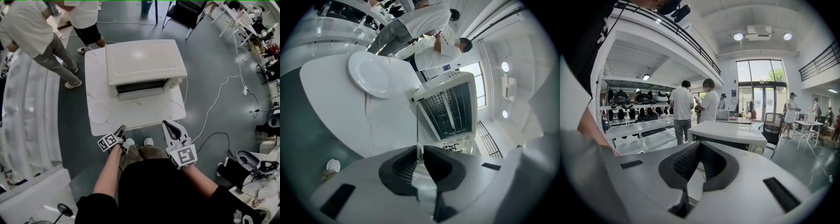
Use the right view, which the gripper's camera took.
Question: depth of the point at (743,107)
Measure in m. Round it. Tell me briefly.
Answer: 3.8 m from the camera.

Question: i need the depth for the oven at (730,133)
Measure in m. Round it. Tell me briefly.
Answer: Estimated at 0.3 m.

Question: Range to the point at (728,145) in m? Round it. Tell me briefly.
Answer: The point at (728,145) sits about 0.3 m away.

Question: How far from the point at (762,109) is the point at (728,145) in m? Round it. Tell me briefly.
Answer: Straight line: 4.8 m.

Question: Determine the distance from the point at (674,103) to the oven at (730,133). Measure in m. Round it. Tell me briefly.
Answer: They're about 1.1 m apart.

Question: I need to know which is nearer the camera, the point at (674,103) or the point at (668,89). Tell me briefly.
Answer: That would be the point at (674,103).

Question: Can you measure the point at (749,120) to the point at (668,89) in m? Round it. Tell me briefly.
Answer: Just about 2.5 m.

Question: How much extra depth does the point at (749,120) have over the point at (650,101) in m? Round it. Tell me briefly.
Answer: Close to 0.6 m.

